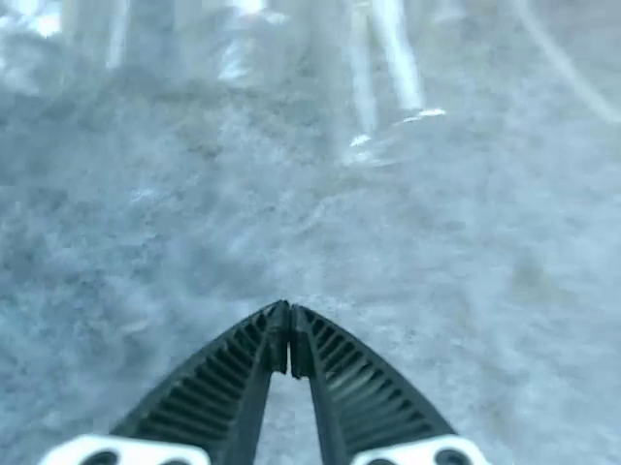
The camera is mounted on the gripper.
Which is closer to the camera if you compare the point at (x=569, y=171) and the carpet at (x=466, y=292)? the carpet at (x=466, y=292)
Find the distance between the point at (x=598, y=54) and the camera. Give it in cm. around 22.5 cm
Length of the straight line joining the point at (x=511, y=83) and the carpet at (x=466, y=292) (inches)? around 4.0 in
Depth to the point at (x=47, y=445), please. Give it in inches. around 5.0 in
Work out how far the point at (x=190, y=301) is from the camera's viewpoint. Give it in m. around 0.144 m
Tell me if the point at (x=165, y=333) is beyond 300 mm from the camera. no
